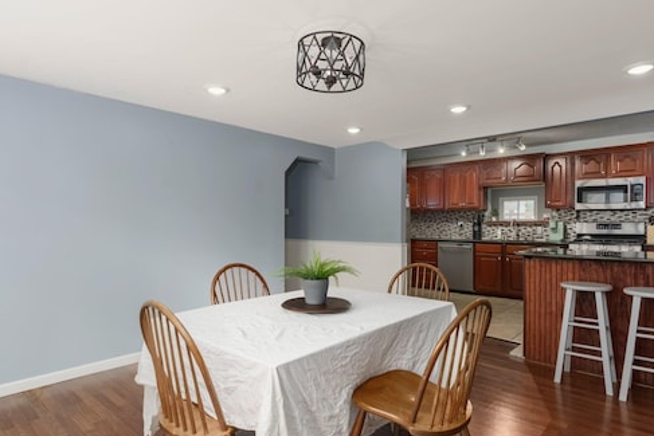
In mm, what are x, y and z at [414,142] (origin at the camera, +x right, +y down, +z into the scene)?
(991, -854, 4516)

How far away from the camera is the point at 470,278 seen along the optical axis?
244 inches

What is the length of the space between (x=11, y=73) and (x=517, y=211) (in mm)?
6331

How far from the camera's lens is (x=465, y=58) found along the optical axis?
2418mm

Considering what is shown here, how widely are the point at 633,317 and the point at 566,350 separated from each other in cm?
56

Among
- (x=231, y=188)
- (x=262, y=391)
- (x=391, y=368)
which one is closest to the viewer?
(x=262, y=391)

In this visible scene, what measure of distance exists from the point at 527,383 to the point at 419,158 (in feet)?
14.9

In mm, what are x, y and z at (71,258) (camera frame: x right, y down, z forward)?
(-1925, 305, 2926)

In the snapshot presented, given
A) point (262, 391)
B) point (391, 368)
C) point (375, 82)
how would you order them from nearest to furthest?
point (262, 391), point (391, 368), point (375, 82)

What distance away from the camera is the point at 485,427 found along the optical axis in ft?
7.43

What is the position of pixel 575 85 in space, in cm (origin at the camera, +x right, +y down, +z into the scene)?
(180, -96, 291)

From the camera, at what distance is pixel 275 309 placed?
213 cm

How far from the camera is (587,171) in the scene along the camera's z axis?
5353 mm

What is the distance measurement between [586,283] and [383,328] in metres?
2.04

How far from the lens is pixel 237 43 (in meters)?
2.21

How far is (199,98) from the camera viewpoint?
3190 millimetres

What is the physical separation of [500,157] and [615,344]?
11.8ft

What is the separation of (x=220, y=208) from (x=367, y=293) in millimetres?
1977

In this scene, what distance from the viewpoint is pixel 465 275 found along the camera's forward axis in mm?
6252

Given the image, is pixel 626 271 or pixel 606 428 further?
pixel 626 271

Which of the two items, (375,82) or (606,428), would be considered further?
(375,82)

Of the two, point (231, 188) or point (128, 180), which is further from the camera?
point (231, 188)

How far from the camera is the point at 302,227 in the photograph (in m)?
5.73
